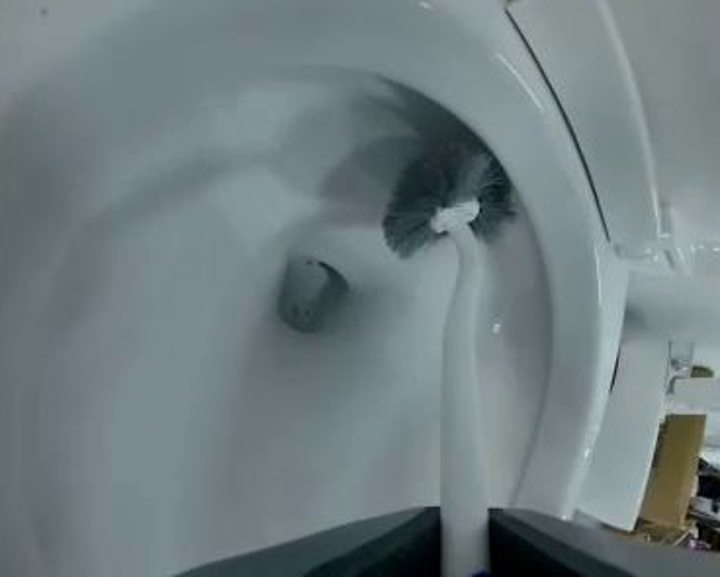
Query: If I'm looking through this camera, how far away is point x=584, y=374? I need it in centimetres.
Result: 17.5 centimetres
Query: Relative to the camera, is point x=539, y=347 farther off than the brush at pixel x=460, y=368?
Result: yes
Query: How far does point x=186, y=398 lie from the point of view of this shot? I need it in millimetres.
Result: 193 millimetres
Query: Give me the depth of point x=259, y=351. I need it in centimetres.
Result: 26.8 centimetres
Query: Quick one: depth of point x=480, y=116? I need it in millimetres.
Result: 144 millimetres
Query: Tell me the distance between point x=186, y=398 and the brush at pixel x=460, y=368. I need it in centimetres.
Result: 18.4 centimetres
